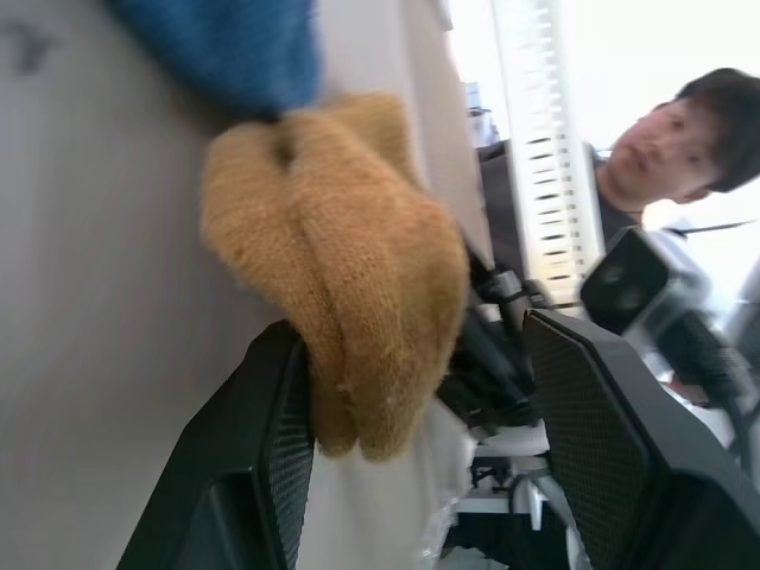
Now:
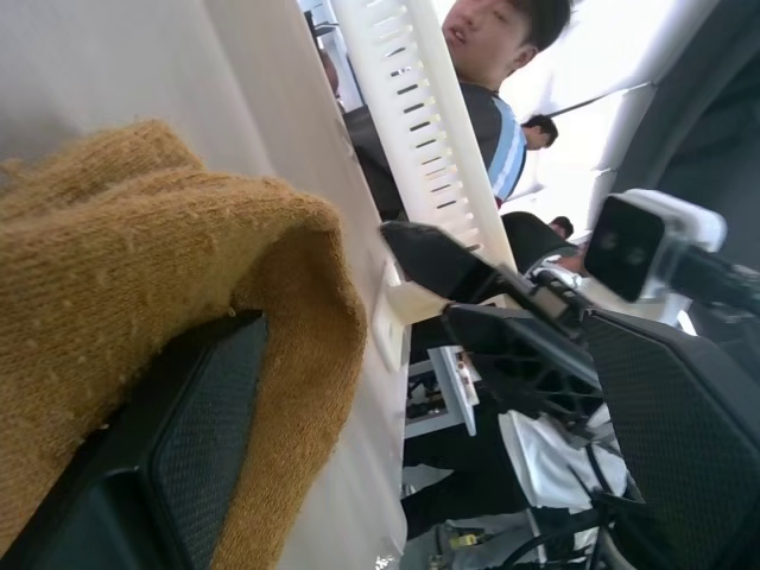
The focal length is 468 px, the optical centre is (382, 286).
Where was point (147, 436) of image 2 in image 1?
on the gripper
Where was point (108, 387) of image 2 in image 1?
on the gripper
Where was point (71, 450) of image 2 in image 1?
on the gripper
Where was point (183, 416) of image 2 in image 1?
on the gripper
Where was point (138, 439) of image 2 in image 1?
on the gripper
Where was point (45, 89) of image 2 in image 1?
[357, 86]
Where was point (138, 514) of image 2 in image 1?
on the gripper
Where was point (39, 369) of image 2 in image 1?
on the gripper
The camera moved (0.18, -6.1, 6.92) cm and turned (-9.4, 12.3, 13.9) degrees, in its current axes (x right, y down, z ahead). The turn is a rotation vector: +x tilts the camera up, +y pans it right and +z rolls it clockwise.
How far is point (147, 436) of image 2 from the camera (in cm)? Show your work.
Same point in image 1: it moves with the camera, so can't triangulate
Depth ≈ 5.8 cm
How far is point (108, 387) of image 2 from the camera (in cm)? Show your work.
Same point in image 1: it moves with the camera, so can't triangulate
Depth ≈ 6.5 cm
